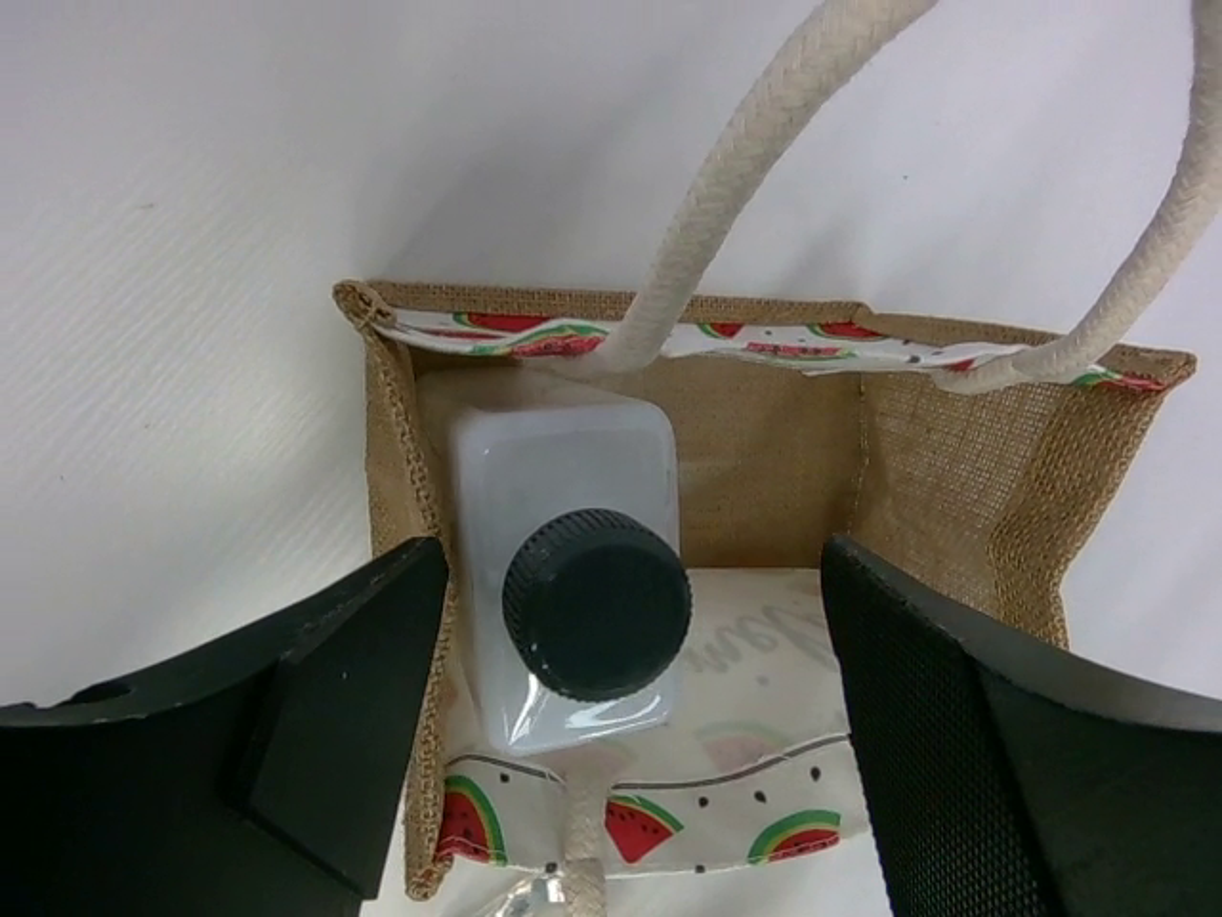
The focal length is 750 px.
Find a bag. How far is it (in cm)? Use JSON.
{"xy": [955, 476], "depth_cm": 25.1}
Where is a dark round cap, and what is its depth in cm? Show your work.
Location: (569, 595)
Edge pixels: (537, 531), (655, 676)
Size in pixels = √((655 - 537)² + (676 - 531)²) = 187 px
Physical size ≈ 3.6 cm
Distance from the camera = focal length · physical size / size in pixels = 750 · 3.6 / 187 = 14.4 cm
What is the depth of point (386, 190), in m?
0.280
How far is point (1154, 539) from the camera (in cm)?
42.5
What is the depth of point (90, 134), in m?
0.251
